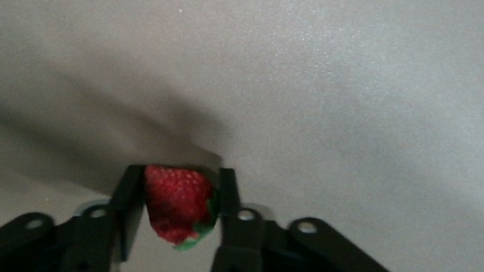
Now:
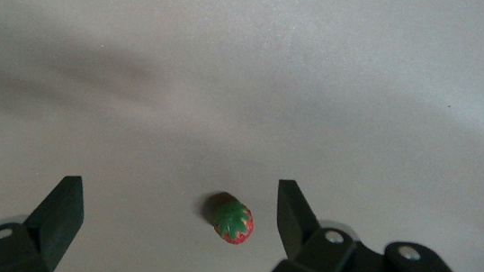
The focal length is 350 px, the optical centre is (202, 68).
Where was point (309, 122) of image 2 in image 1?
[467, 179]
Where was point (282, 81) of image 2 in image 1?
[443, 110]
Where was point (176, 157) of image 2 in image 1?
[261, 204]
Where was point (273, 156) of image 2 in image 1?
[402, 222]
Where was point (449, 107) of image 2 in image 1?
out of view
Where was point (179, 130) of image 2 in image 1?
[274, 163]
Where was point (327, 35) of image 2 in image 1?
out of view
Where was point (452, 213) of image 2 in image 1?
out of view
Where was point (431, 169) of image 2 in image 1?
out of view
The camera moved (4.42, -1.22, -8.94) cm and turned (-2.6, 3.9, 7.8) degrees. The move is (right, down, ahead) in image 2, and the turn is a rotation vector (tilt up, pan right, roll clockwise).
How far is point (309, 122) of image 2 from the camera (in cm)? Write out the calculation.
Match in image 1: (467, 179)
Lens distortion: small
Corrected for the turn = (467, 179) rotated by (2.6, -3.9, -7.8) degrees = (439, 124)
Shift in x = 439 - 309 = 130 px
Pixels from centre = 439 - 202 = 237 px
Depth = (focal length * move right - pixels from centre * move ahead) / shift = (350 * 4.42 - 237 * (-8.94)) / 130 = (1547 - (-2118.78)) / 130 = 3665.78 / 130 = 28.2 cm
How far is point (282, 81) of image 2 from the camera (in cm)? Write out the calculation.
Match in image 1: (443, 110)
Lens distortion: small
Corrected for the turn = (443, 110) rotated by (2.6, -3.9, -7.8) degrees = (411, 63)
Shift in x = 411 - 282 = 129 px
Pixels from centre = 411 - 202 = 209 px
Depth = (focal length * move right - pixels from centre * move ahead) / shift = (350 * 4.42 - 209 * (-8.94)) / 129 = (1547 - (-1868.46)) / 129 = 3415.46 / 129 = 26.5 cm
